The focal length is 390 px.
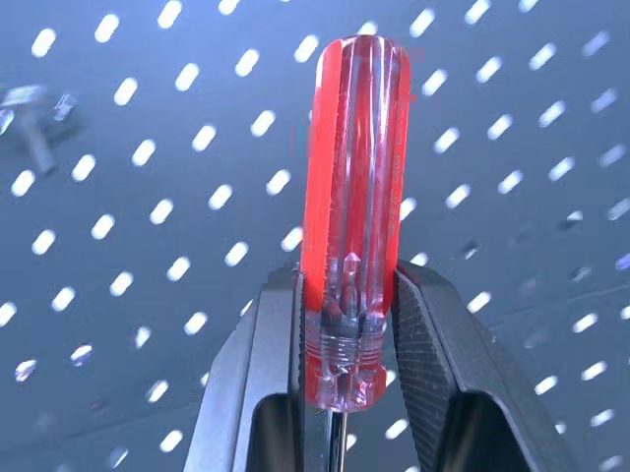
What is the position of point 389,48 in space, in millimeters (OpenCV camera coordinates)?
(17, -42, 86)

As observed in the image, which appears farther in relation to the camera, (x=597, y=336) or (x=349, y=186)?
(x=597, y=336)

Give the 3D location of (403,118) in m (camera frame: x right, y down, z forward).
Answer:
(0.020, -0.028, 0.090)

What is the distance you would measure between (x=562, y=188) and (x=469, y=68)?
0.06m

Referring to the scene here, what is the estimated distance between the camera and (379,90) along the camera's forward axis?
0.276 feet

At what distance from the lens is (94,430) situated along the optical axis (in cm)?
13.3

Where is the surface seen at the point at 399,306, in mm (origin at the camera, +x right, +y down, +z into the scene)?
(19, 15, 87)

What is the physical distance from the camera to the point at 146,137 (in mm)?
128

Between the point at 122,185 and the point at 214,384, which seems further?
the point at 122,185

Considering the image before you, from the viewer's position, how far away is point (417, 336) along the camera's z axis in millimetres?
74

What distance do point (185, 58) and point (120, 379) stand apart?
0.365 feet

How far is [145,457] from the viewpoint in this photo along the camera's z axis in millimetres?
135

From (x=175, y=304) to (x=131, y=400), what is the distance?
0.04 metres

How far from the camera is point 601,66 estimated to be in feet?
0.46

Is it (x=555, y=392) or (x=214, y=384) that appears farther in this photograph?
(x=555, y=392)

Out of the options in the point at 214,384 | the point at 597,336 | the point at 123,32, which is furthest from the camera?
the point at 597,336

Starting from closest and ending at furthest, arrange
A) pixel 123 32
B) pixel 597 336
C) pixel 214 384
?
pixel 214 384
pixel 123 32
pixel 597 336

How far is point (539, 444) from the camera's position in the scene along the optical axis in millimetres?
53

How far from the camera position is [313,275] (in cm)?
9.0

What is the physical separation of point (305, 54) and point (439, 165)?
0.06m

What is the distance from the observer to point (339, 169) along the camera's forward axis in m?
0.09

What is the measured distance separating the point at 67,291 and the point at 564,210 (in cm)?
17.9
